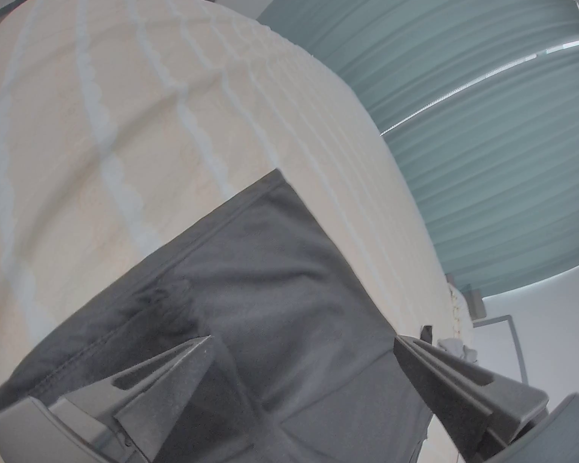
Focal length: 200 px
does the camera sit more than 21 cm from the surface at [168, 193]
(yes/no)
No

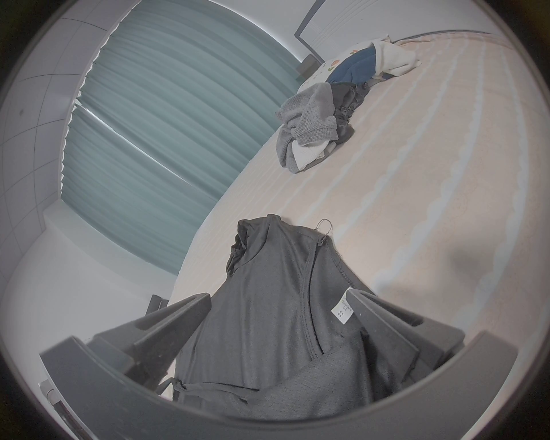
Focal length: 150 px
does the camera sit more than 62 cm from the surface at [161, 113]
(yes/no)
Yes

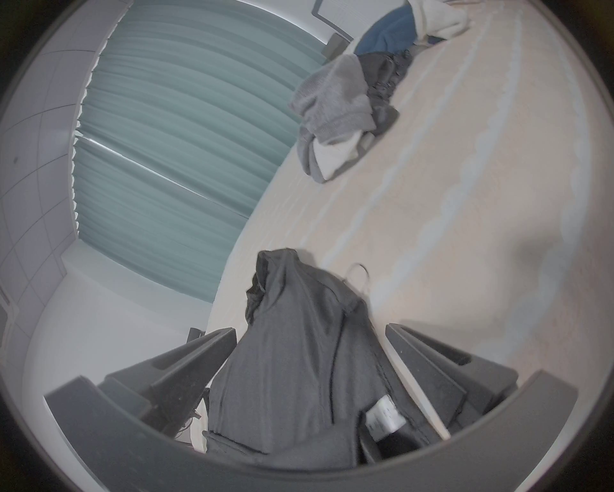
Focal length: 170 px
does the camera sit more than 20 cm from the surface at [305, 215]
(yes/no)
Yes

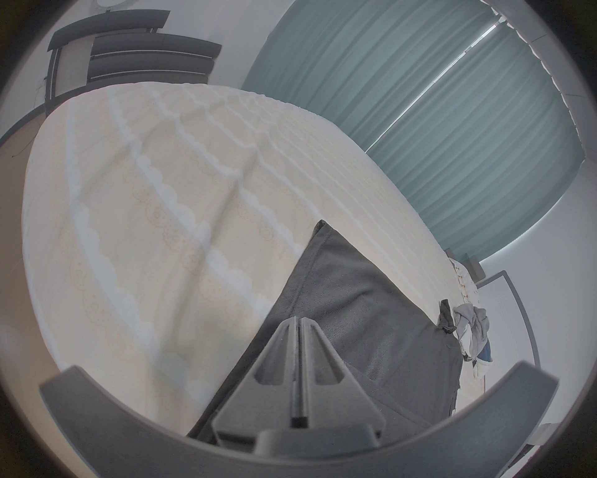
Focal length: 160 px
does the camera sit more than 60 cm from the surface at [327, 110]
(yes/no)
Yes

